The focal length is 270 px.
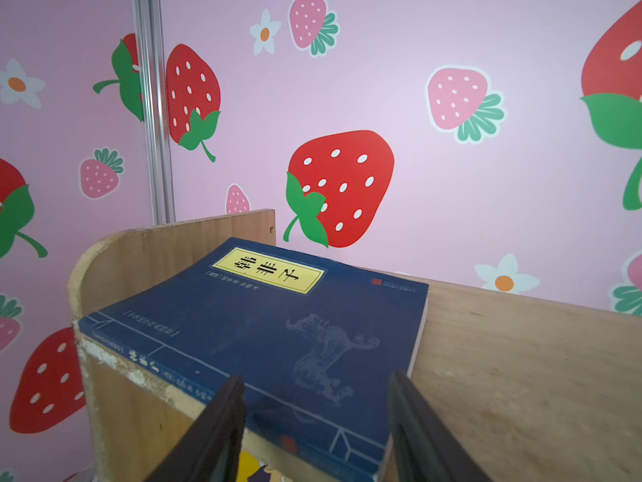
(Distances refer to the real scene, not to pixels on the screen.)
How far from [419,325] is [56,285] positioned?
613 mm

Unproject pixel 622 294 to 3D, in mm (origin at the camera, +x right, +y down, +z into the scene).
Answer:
(306, 51, 280)

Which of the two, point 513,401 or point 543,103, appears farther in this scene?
point 543,103

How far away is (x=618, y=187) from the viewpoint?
26.8cm

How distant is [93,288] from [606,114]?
452 millimetres

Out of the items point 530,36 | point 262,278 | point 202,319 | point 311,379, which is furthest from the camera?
point 530,36

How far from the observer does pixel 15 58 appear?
39.4 centimetres

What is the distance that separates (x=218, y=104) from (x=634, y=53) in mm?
553

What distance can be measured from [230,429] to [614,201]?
38.0 centimetres

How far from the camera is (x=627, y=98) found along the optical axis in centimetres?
25.5

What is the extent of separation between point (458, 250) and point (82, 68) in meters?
0.677

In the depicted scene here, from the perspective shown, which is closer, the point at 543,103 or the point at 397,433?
the point at 397,433

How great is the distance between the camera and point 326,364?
0.129 m

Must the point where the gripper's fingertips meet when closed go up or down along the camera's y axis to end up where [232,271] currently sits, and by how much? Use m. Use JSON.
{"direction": "up", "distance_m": 0.026}

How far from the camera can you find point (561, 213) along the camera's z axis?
0.292 metres

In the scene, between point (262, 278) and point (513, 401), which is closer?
point (513, 401)

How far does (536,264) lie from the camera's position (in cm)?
31.1

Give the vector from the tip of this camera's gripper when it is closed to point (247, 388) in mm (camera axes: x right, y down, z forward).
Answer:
(-29, 9, 19)

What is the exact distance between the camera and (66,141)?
45.7 cm

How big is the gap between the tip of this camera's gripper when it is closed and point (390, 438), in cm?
3.3

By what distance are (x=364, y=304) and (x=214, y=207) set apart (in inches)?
18.29

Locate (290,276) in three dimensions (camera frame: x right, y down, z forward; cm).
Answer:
(-2.4, 2.5, 20.8)

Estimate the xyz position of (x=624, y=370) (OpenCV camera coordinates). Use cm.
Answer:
(15.7, 6.3, 14.4)

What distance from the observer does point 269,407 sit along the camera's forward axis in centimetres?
10.6

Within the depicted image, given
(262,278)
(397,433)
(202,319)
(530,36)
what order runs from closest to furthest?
(397,433) < (202,319) < (262,278) < (530,36)

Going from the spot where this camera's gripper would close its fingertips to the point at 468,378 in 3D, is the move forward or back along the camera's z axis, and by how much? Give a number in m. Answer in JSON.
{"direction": "forward", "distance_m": 0.041}

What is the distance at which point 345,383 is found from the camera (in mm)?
119
